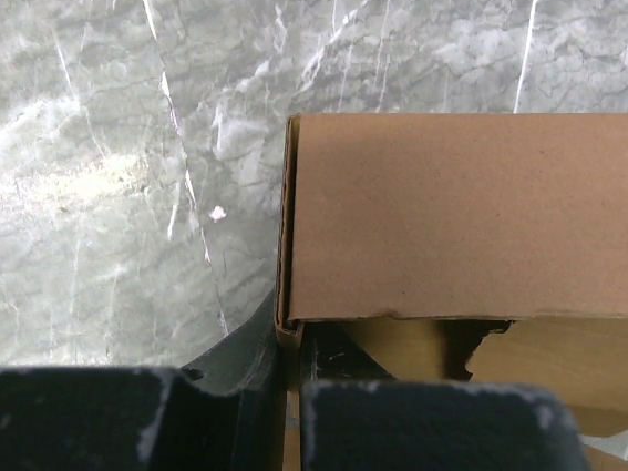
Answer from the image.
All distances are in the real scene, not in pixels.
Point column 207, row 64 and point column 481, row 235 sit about 5.5 inches from each other.
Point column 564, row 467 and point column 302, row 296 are 2.5 inches apart.
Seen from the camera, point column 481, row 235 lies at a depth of 3.7 inches.
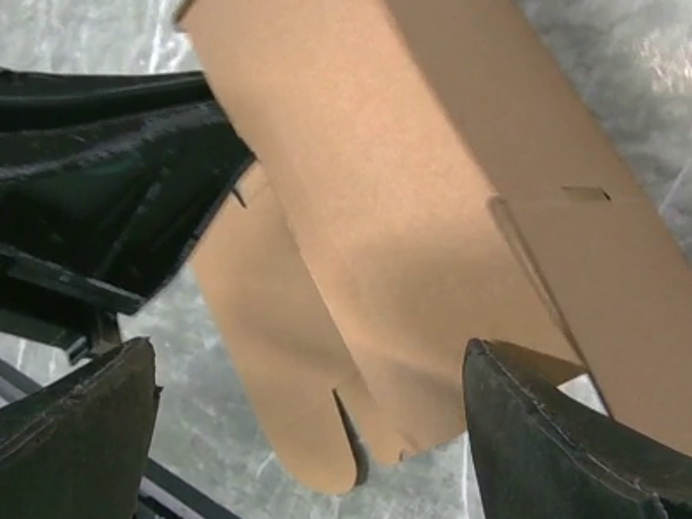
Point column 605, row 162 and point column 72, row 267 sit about 6.5 inches from each other.
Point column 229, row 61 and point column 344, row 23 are 1.7 inches apart.
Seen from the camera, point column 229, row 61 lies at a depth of 7.6 inches.
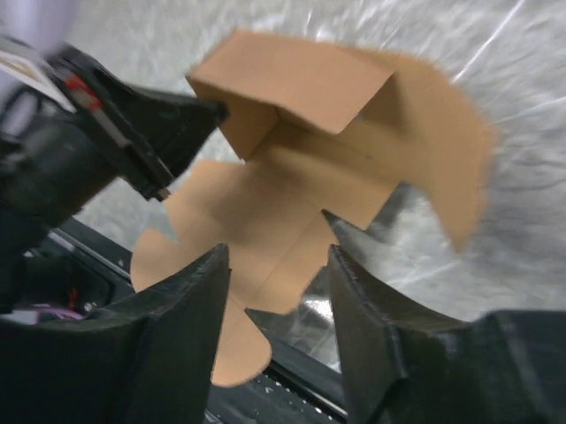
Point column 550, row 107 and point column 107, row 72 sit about 11.6 inches from each other.
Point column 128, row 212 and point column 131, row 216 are 0.4 inches apart.
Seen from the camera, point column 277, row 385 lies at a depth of 12.0 inches.
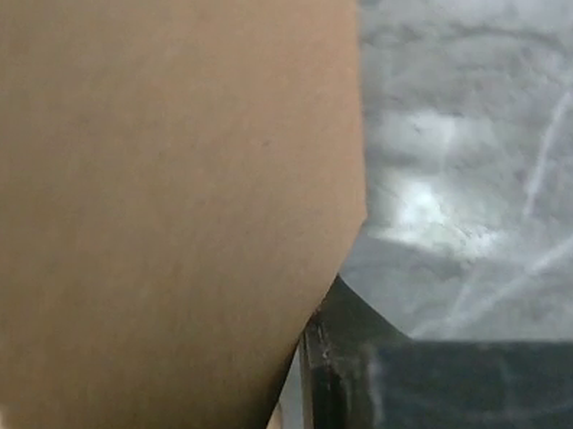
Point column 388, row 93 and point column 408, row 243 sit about 1.6 inches from each other.
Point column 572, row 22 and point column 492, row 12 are 0.7 inches apart.
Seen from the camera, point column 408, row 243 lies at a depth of 5.9 inches.
